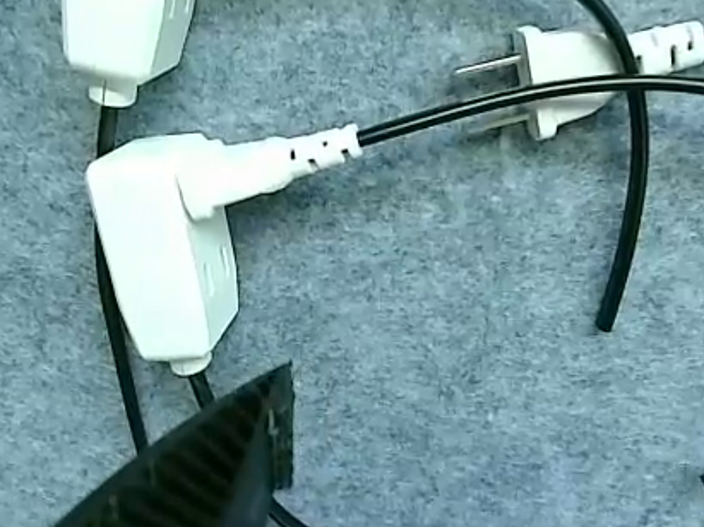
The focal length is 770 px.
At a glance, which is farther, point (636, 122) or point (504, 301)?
point (504, 301)

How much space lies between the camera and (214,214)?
18.2 centimetres

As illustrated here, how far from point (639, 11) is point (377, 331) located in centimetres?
9.7

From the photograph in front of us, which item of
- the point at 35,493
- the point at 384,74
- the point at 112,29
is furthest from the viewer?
the point at 35,493

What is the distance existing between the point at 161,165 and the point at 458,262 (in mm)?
77

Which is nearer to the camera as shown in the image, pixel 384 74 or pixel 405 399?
pixel 384 74

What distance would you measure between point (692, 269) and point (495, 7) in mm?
80

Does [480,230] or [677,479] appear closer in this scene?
[480,230]

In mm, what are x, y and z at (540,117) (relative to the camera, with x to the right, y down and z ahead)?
(41, -32, 169)

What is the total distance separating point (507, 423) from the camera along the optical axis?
0.693ft

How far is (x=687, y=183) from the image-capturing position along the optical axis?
186 millimetres

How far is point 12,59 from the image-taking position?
0.605ft

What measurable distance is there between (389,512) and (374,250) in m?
0.081

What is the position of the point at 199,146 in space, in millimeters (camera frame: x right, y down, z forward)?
(-35, -27, 177)

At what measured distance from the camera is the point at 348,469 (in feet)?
0.720

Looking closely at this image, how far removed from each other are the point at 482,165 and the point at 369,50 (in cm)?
3.8

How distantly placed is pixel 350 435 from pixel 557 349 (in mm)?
61

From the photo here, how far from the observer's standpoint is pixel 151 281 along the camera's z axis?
0.170m

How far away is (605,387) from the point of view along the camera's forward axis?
8.10 inches

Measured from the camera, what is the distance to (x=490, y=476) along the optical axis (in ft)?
0.714

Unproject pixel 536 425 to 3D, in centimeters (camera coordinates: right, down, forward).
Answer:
(5.0, 4.4, 21.1)

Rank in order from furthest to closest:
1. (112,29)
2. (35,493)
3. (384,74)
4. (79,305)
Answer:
(35,493)
(79,305)
(384,74)
(112,29)

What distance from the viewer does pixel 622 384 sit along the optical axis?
0.205 metres
